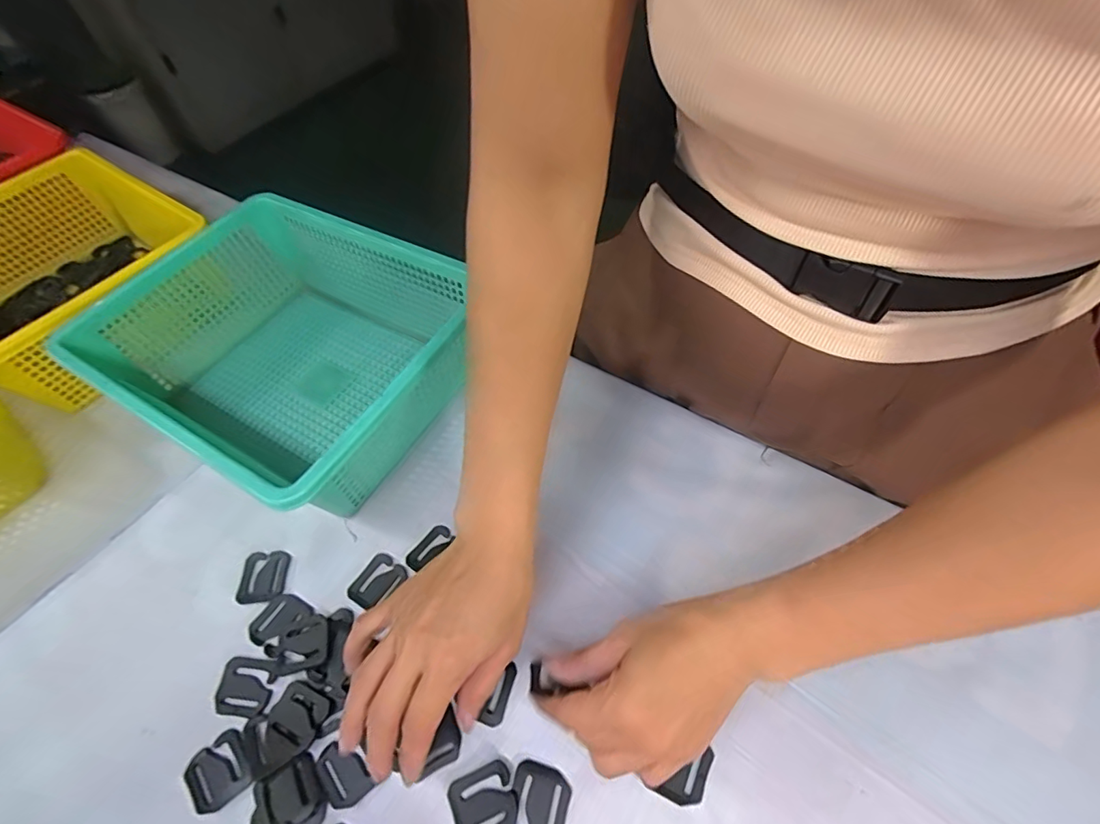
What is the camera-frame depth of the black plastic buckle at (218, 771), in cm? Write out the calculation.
Opposite edges: (190, 795), (247, 750)
True size across the view ≈ 4.7 cm
Apparent size = sqrt((247 - 190)^2 + (795 - 750)^2) = 73 px
Focal length ≈ 500 px
Depth = focal length * true size / apparent size = 500 * 4.7 / 73 = 32.2 cm
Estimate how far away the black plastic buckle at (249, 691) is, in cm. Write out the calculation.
Opposite edges: (215, 692), (272, 692)
True size across the view ≈ 3.9 cm
Apparent size = 272 - 215 = 57 px
Depth = focal length * true size / apparent size = 500 * 3.9 / 57 = 34.2 cm
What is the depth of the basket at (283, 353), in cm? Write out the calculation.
Opposite edges: (134, 275), (403, 459)
True size across the view ≈ 29.4 cm
Apparent size = sqrt((403 - 134)^2 + (459 - 275)^2) = 326 px
Depth = focal length * true size / apparent size = 500 * 29.4 / 326 = 45.1 cm
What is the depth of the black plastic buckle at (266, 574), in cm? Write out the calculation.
Opposite edges: (236, 601), (290, 555)
True size across the view ≈ 5.5 cm
Apparent size = sqrt((290 - 236)^2 + (601 - 555)^2) = 71 px
Depth = focal length * true size / apparent size = 500 * 5.5 / 71 = 38.7 cm
